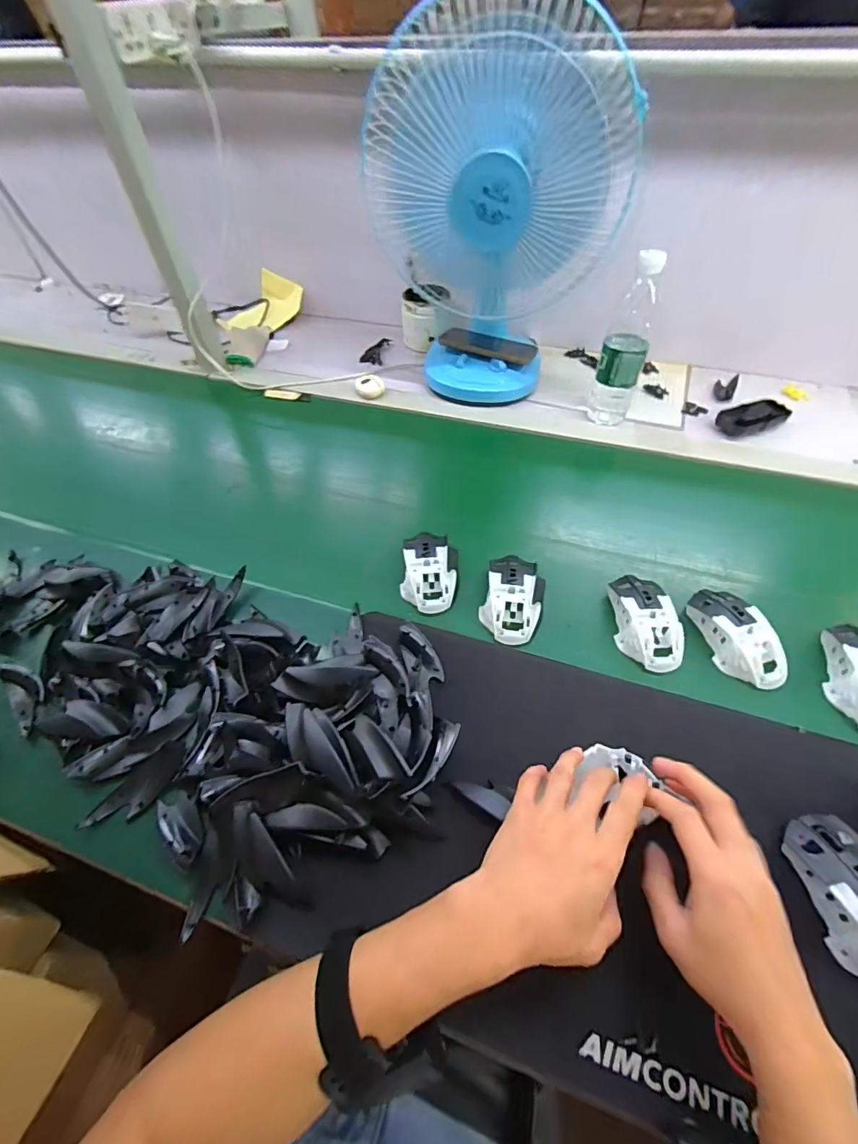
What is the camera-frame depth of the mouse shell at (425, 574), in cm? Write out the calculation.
Opposite edges: (428, 533), (428, 615)
Physical span parallel to the image plane ≈ 9.9 cm
Span in pixels = 615 - 533 = 82 px
Focal length ≈ 470 px
Distance = focal length × physical span / span in pixels = 470 × 9.9 / 82 = 56.7 cm
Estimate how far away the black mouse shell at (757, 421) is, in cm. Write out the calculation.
Opposite edges: (715, 426), (790, 410)
Physical span parallel to the image plane ≈ 12.0 cm
Span in pixels = √((790 - 715)² + (426 - 410)²) = 77 px
Distance = focal length × physical span / span in pixels = 470 × 12.0 / 77 = 73.2 cm
